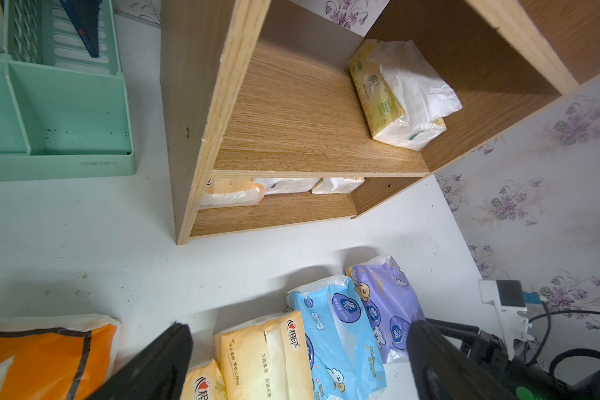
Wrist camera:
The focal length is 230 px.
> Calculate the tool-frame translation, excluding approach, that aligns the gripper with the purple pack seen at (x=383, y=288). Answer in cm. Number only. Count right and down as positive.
(13.1, 19.1)
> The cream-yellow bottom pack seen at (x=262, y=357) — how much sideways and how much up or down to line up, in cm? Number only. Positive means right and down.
(-4.1, 15.8)
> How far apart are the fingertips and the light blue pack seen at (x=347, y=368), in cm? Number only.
23.7
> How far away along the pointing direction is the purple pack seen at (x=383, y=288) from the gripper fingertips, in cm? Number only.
20.6
